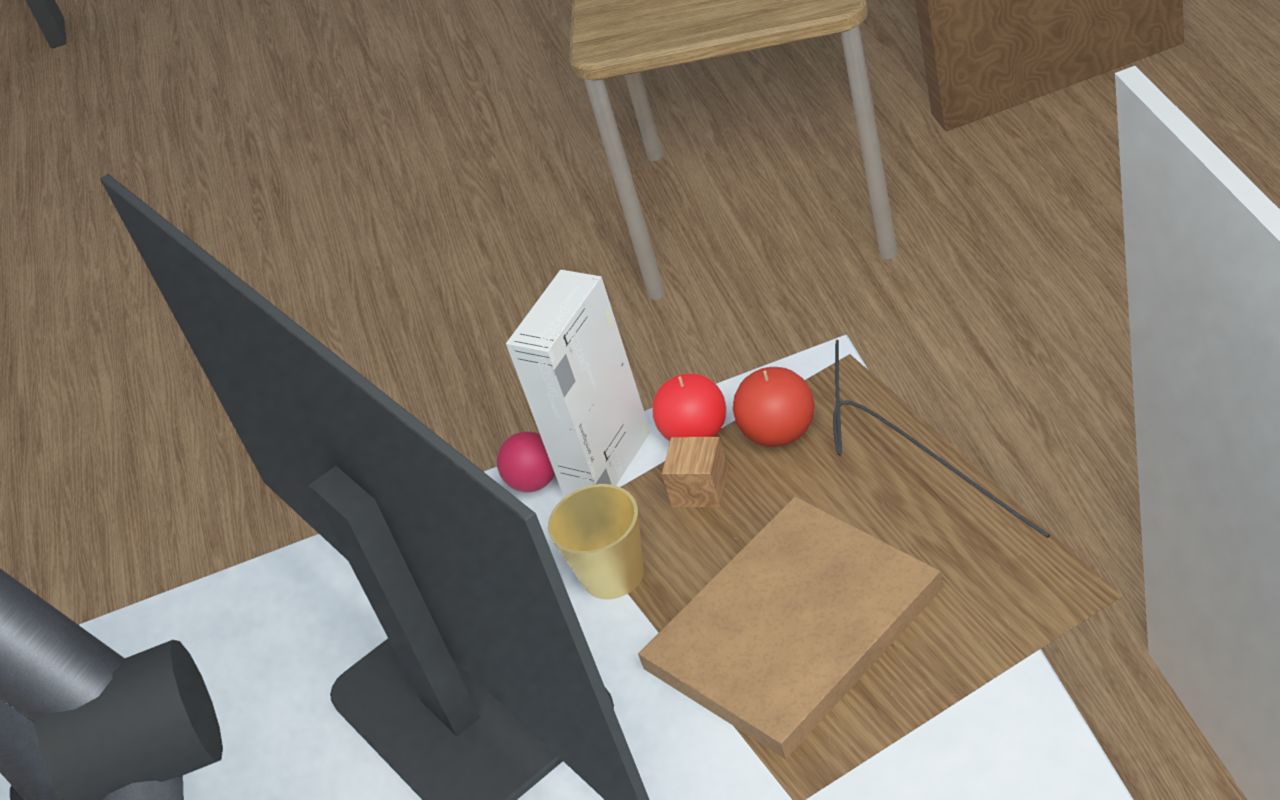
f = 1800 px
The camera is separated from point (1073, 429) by 2.52 m.
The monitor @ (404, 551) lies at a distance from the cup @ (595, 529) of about 0.28 m.
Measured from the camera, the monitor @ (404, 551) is 1.34 m away.
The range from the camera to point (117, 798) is 1.11 m.
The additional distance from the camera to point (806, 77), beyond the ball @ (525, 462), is 1.64 m.
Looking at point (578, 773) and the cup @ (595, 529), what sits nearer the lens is point (578, 773).
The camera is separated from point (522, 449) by 1.65 m.
